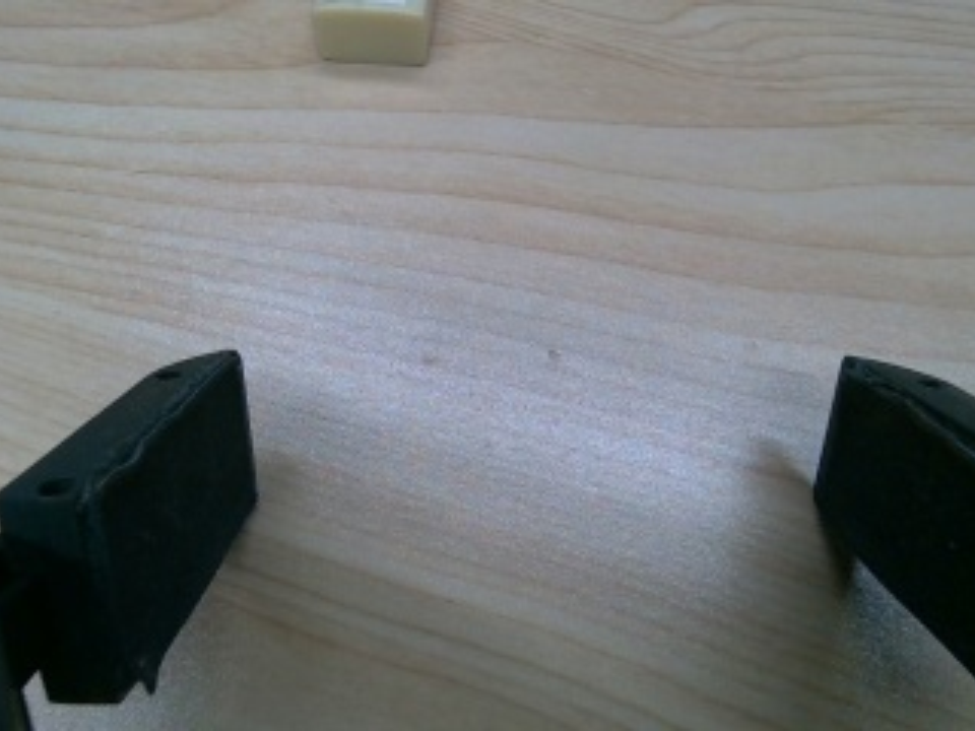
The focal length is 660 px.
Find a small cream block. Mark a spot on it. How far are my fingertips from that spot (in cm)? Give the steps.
Where the fingertips would meet: pixel (529, 403), depth ≈ 11.2 cm
Small cream block: pixel (373, 31), depth ≈ 13.4 cm
Ahead = object depth − fingertip depth = 13.4 − 11.2 = 2.2 cm
Right of the fingertips ≈ -3.0 cm
Down from the fingertips ≈ -7.4 cm
Distance = √(ahead² + right² + down²) = √(2.2² + (-3.0)² + (-7.4)²) = 8.3 cm
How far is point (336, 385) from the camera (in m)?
0.107
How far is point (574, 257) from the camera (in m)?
0.118
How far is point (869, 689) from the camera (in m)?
0.088
